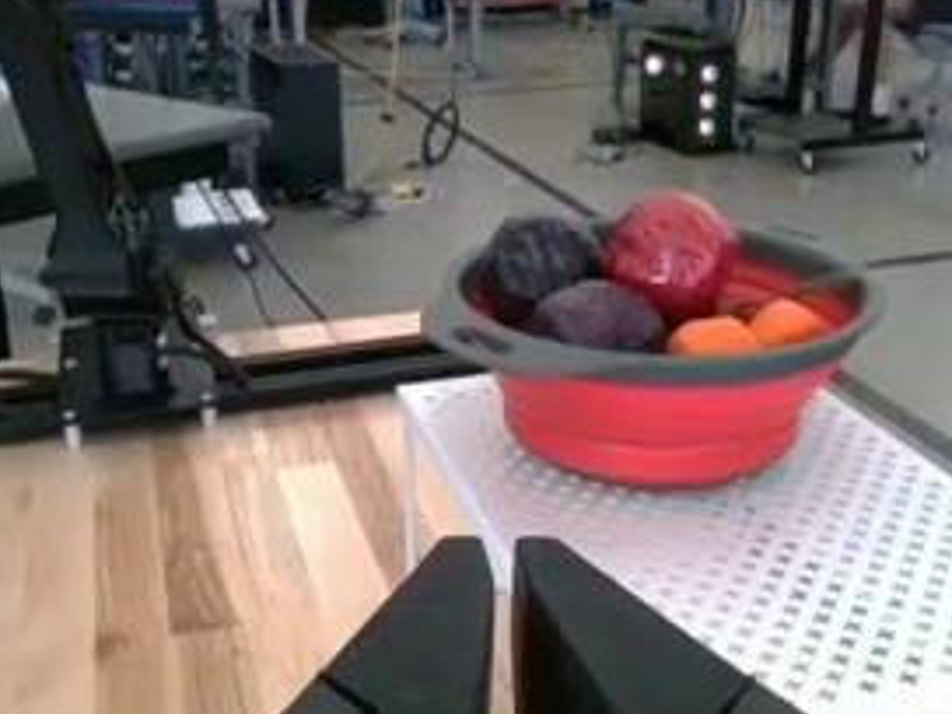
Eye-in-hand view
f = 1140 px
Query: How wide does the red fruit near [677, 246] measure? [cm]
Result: ~5.6 cm
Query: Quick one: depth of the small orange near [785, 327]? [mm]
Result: ~497 mm
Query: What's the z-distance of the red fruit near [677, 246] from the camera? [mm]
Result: ~514 mm
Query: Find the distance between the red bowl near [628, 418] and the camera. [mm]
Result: ~479 mm
